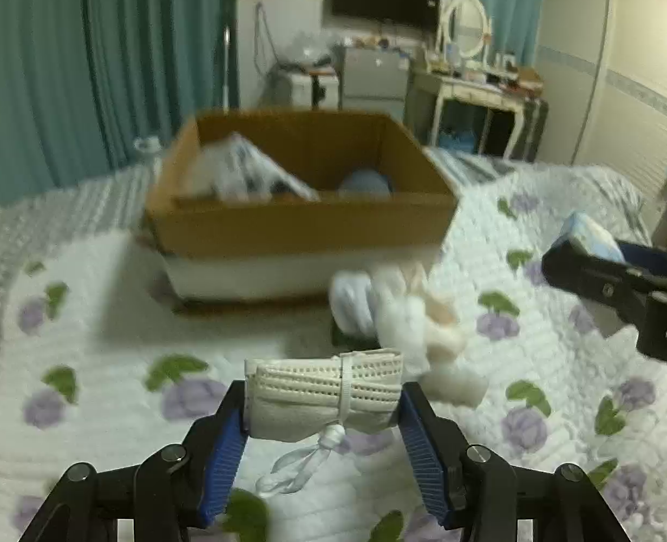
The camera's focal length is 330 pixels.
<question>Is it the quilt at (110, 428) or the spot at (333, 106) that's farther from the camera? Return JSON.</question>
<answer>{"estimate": "spot at (333, 106)"}</answer>
